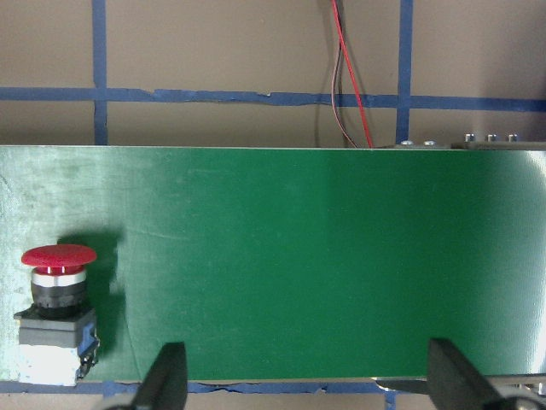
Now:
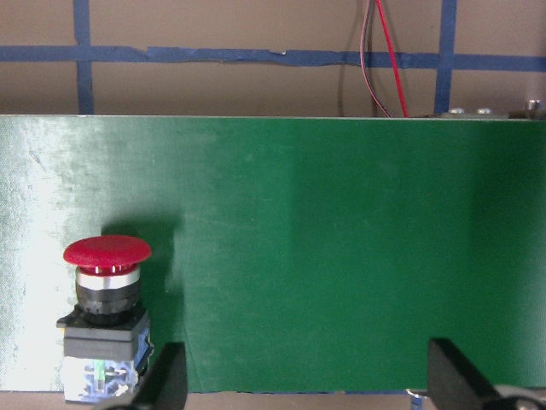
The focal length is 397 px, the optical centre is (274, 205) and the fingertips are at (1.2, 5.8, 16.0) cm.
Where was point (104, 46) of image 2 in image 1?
[118, 88]
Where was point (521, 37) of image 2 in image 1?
[466, 82]
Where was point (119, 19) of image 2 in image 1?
[132, 66]
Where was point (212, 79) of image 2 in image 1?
[208, 115]
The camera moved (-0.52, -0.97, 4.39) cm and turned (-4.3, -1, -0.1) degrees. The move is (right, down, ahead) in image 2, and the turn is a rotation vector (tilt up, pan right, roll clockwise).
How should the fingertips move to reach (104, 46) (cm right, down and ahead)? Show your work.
Same point in image 1: (118, 88)
Lens distortion: small
With the camera's turn undone = (118, 88) rotated by (4.3, 1, 0.1) degrees = (122, 55)
Parallax in x = 122 - 104 = 18 px
Pixels from centre = 122 - 274 = -152 px
Depth = (focal length * move right - pixels from centre * move ahead) / parallax = (397 * (-0.52) - (-152) * 4.39) / 18 = (-206.44 - (-667.28)) / 18 = 460.84 / 18 = 25.6 cm
Right of the camera = (x - centre x) * depth / focal length = (104 - 274) * 25.6 / 397 = -11.0 cm
Down from the camera = (y - centre y) * depth / focal length = (46 - 205) * 25.6 / 397 = -10.3 cm
From the fingertips = (right, down, depth) - fingertips = (-11.0, -10.3, 25.6) - (1.2, 5.8, 16.0) = (-12.2, -16.1, 9.6) cm
Is that point where the fingertips would close? no
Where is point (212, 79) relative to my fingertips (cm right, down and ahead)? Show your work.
Same point in image 1: (208, 115)
Lens distortion: small
With the camera's turn undone = (208, 115) rotated by (4.3, 1, 0.1) degrees = (214, 83)
Parallax in y = 83 - 79 = 4 px, too small to triangulate
Depth by eye: about 26.0 cm
Right of the camera = (x - centre x) * depth / focal length = (212 - 274) * 26.0 / 397 = -4.1 cm
Down from the camera = (y - centre y) * depth / focal length = (79 - 205) * 26.0 / 397 = -8.3 cm
From the fingertips = (right, down, depth) - fingertips = (-4.1, -8.3, 26.0) - (1.2, 5.8, 16.0) = (-5.3, -14.1, 10.0) cm
Is that point where the fingertips would close? no
